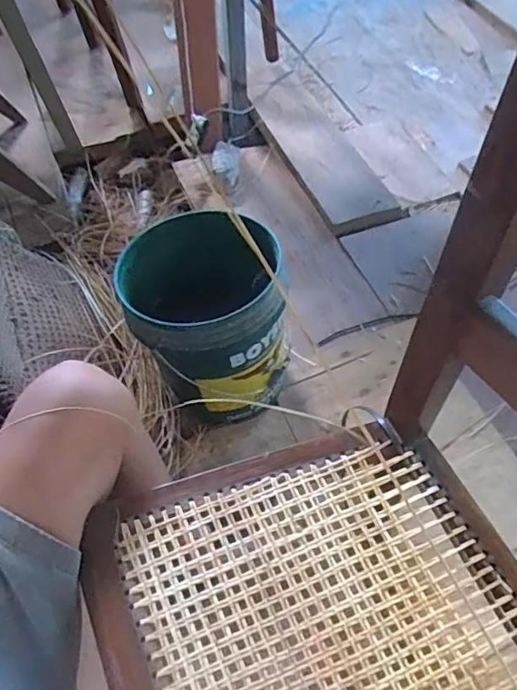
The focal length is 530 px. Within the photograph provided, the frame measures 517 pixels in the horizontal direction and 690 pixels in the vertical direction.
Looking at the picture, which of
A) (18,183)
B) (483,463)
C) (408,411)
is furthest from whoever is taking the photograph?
(18,183)

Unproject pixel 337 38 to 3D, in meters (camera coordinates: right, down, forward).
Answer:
(0.306, -1.161, 2.153)

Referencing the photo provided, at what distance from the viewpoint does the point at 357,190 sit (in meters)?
1.556

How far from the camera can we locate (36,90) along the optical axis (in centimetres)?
184.5

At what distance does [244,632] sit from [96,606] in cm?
14.9

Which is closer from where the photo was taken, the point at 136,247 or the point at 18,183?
the point at 136,247

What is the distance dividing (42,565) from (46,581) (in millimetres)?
17

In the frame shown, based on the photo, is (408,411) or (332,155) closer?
(408,411)

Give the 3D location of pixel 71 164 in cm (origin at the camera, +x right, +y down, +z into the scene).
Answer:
(-60.1, -57.2, 180.2)

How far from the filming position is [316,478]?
1.813 ft

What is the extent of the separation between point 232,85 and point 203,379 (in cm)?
111.7

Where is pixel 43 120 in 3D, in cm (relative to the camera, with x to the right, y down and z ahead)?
(-73.0, -75.5, 192.8)

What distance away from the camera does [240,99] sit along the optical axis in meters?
1.727

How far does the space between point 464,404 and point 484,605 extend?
0.635 m

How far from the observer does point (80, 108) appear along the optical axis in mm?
2043

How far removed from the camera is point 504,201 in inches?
14.08

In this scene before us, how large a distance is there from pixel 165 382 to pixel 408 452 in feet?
2.176

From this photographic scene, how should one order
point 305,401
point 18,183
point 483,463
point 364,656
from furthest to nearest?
1. point 18,183
2. point 305,401
3. point 483,463
4. point 364,656

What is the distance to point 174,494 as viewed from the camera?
1.795ft

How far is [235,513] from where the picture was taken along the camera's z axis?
0.533m

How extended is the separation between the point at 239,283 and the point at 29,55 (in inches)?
48.04

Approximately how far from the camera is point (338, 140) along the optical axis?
66.50 inches

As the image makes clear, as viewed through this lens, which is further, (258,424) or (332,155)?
(332,155)
